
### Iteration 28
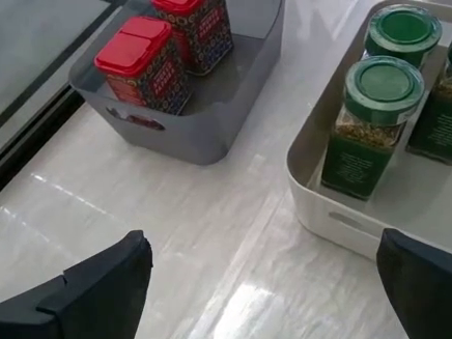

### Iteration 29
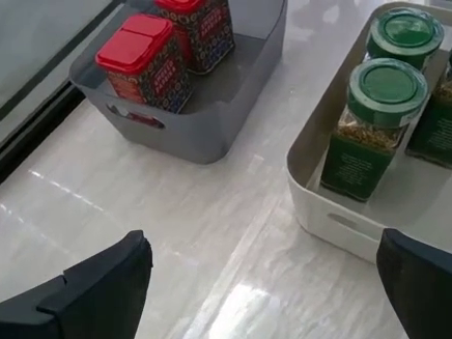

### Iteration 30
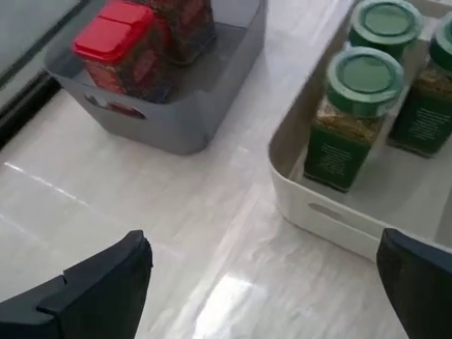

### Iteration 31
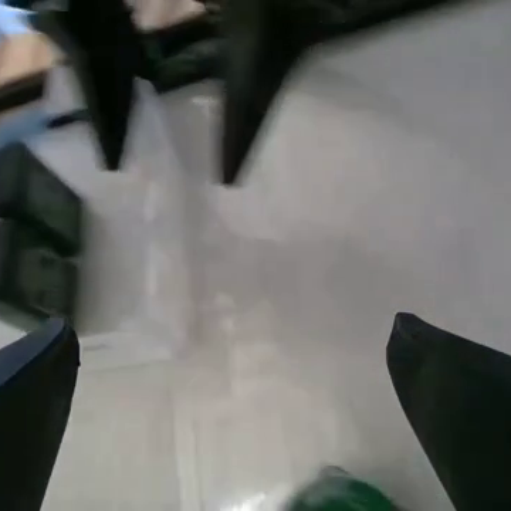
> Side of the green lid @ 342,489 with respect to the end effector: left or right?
right
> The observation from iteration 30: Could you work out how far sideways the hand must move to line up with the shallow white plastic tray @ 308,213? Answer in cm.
right 4.1 centimetres
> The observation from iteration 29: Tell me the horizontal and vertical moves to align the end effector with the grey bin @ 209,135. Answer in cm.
left 3.0 centimetres / up 0.3 centimetres
